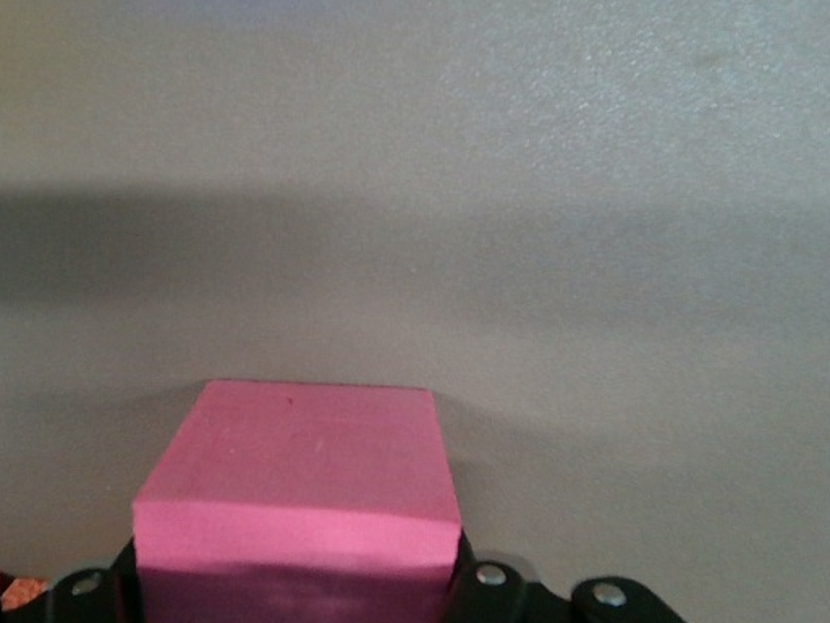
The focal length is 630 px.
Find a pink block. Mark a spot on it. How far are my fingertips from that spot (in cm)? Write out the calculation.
Where the fingertips would meet: pixel (305, 512), depth ≈ 16.4 cm
Pink block: pixel (298, 523), depth ≈ 10.8 cm
Ahead = object depth - fingertip depth = 10.8 - 16.4 = -5.6 cm
Right of the fingertips ≈ 0.2 cm
Down from the fingertips ≈ -1.8 cm
Straight-line distance = sqrt(ahead^2 + right^2 + down^2) = sqrt((-5.6)^2 + 0.2^2 + (-1.8)^2) = 5.9 cm
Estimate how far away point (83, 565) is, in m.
0.185
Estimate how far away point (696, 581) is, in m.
0.175
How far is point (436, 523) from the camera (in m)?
0.108
